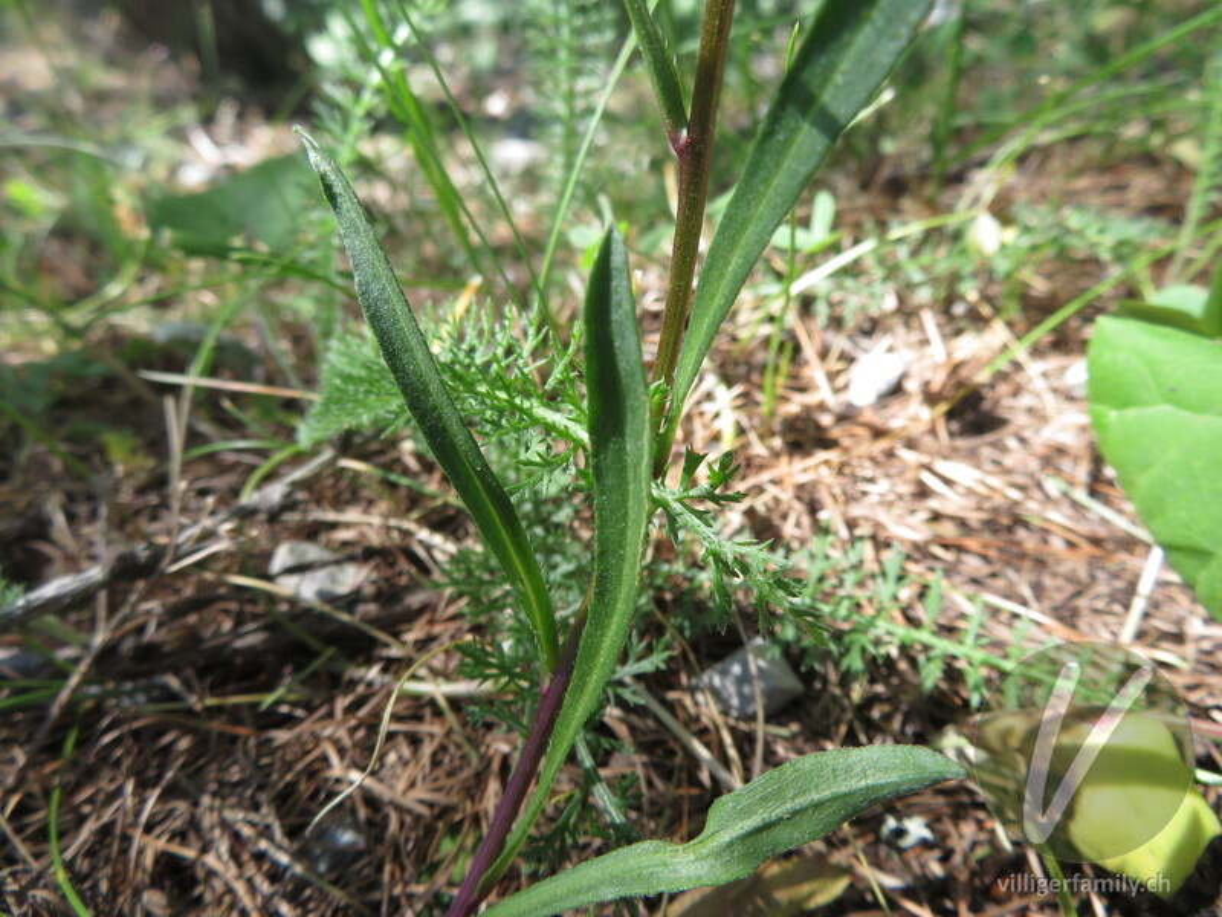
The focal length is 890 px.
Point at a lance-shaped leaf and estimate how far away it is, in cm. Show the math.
Pixel: (613, 502)
Endpoints: (498, 873), (617, 231)
Size in the image = sqrt((617 - 498)^2 + (873 - 231)^2) = 653 px
True size ≈ 7.2 cm
Distance = focal length * true size / size in the image = 890 * 7.2 / 653 = 9.8 cm
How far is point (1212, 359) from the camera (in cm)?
14.2
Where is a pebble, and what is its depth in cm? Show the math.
Pixel: (741, 685)
Endpoints: (698, 685), (796, 676)
Size in the image = sqrt((796 - 698)^2 + (685 - 676)^2) = 98 px
True size ≈ 1.6 cm
Distance = focal length * true size / size in the image = 890 * 1.6 / 98 = 14.5 cm
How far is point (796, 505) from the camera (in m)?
0.169
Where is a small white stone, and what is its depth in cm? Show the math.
Pixel: (316, 573)
Endpoints: (272, 558), (358, 586)
Size in the image = sqrt((358 - 272)^2 + (586 - 558)^2) = 90 px
True size ≈ 1.7 cm
Distance = focal length * true size / size in the image = 890 * 1.7 / 90 = 16.8 cm
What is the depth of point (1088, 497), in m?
0.171
